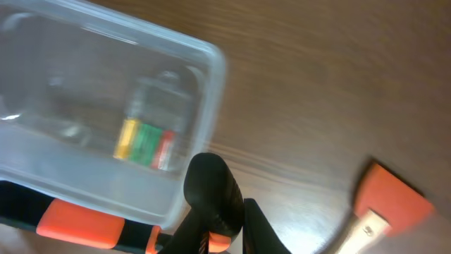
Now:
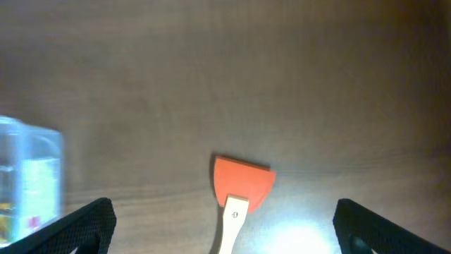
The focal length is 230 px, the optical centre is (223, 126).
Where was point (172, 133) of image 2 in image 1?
[335, 118]
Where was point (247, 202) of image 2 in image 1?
[385, 224]
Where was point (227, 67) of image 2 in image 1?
[438, 62]
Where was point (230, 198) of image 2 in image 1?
[370, 213]
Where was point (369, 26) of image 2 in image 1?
out of view
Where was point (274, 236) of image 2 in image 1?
out of view
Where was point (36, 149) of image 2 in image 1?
[186, 81]
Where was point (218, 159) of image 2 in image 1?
[376, 168]
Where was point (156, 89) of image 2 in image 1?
[339, 59]
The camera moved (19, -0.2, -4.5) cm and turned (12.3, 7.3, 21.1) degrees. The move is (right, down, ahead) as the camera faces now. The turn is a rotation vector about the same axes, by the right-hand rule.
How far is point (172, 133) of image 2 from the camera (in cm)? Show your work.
In image 1: (335, 118)
Lens distortion: small
With the camera's turn undone = (335, 118) rotated by (-12.3, -7.3, -21.1) degrees = (300, 133)
Shift in x = 300 - 172 = 128 px
Pixels from centre = 300 - 223 = 77 px
Depth = (focal length · move right - pixels from centre · move ahead) / shift = (230 · 19 - 77 · (-4.5)) / 128 = (4370 - (-346.5)) / 128 = 4716.5 / 128 = 36.8 cm
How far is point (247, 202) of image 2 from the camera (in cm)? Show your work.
In image 1: (385, 224)
Lens distortion: small
With the camera's turn undone = (385, 224) rotated by (-12.3, -7.3, -21.1) degrees = (389, 212)
Shift in x = 389 - 247 = 142 px
Pixels from centre = 389 - 223 = 166 px
Depth = (focal length · move right - pixels from centre · move ahead) / shift = (230 · 19 - 166 · (-4.5)) / 142 = (4370 - (-747)) / 142 = 5117 / 142 = 36.0 cm
